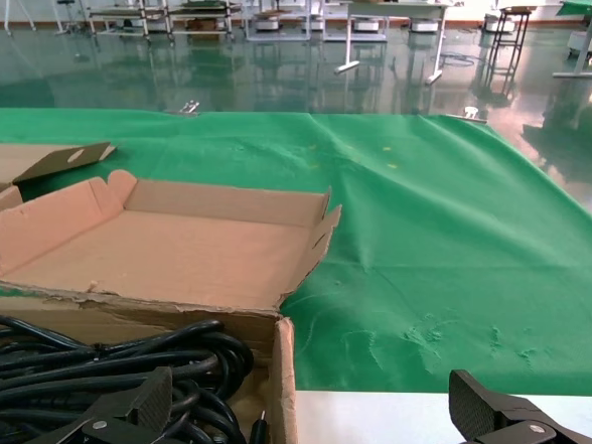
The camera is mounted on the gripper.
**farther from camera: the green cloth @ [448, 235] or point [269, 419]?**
The green cloth @ [448, 235]

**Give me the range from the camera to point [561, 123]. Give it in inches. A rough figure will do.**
99 inches

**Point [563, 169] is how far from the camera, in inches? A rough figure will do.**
79 inches

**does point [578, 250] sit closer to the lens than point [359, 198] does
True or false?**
True

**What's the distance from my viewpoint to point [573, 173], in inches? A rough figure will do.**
77 inches

